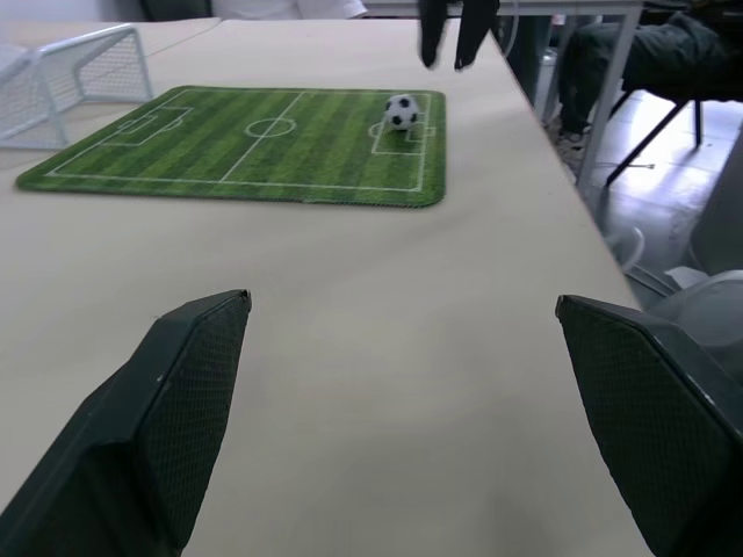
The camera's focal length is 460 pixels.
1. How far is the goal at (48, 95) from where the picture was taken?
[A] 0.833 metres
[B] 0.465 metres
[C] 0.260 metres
C
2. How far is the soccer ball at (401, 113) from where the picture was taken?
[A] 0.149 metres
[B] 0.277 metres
B
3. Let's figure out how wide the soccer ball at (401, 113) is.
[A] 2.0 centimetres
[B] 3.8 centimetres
A
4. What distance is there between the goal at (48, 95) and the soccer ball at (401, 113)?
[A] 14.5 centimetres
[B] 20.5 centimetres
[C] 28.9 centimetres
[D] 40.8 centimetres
B
